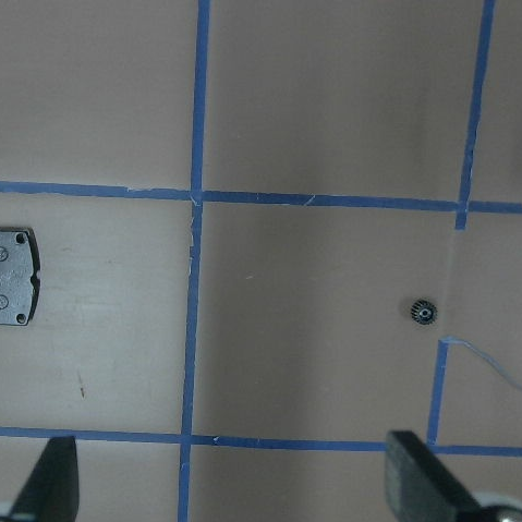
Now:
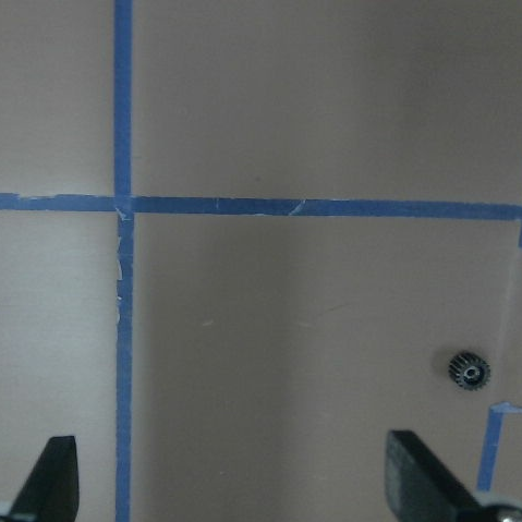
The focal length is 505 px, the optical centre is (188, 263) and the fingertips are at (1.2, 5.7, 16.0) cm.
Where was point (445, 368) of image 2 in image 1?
[408, 311]
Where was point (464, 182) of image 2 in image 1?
[418, 186]
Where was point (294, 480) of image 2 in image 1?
[307, 390]
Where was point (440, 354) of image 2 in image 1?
[405, 301]
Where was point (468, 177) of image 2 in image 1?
[420, 182]
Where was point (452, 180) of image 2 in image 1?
[410, 184]
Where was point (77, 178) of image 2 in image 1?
[166, 177]
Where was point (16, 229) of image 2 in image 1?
[124, 211]
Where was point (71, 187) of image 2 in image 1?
[162, 184]
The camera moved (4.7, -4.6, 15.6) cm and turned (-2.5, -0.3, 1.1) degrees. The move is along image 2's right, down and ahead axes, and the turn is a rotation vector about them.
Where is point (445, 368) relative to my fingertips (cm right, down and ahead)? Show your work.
In image 1: (408, 311)
Lens distortion: small
Without the rotation = (408, 311) rotated by (2.5, 0.3, -1.1) degrees = (411, 285)
Parallax in y = 285 - 368 = -83 px
Pixels from centre = 285 - 263 = 22 px
Depth = (focal length × move down - pixels from centre × move ahead) / parallax = (505 × (-4.6) - 22 × 15.6) / (-83) = (-2323 - 343.2) / (-83) = -2666.2 / (-83) = 32.1 cm
Right of the camera = (x - centre x) × depth / focal length = (445 - 188) × 32.1 / 505 = 16.3 cm
Down from the camera = (y - centre y) × depth / focal length = (368 - 263) × 32.1 / 505 = 6.7 cm
From the fingertips = (right, down, depth) - fingertips = (16.3, 6.7, 32.1) - (1.2, 5.7, 16.0) = (15.1, 1.0, 16.1) cm
Would closing now pinch that exact spot? no
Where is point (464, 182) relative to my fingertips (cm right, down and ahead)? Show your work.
In image 1: (418, 186)
Lens distortion: small
Without the rotation = (418, 186) rotated by (2.5, 0.3, -1.1) degrees = (421, 159)
Parallax in x = 421 - 464 = -43 px
Pixels from centre = 421 - 188 = 233 px
Depth = (focal length × move right - pixels from centre × move ahead) / parallax = (505 × 4.7 - 233 × 15.6) / (-43) = (2373.5 - 3634.8) / (-43) = -1261.3 / (-43) = 29.3 cm
Right of the camera = (x - centre x) × depth / focal length = (464 - 188) × 29.3 / 505 = 16.0 cm
Down from the camera = (y - centre y) × depth / focal length = (182 - 263) × 29.3 / 505 = -4.7 cm
From the fingertips = (right, down, depth) - fingertips = (16.0, -4.7, 29.3) - (1.2, 5.7, 16.0) = (14.8, -10.4, 13.3) cm
Would closing now pinch that exact spot? no
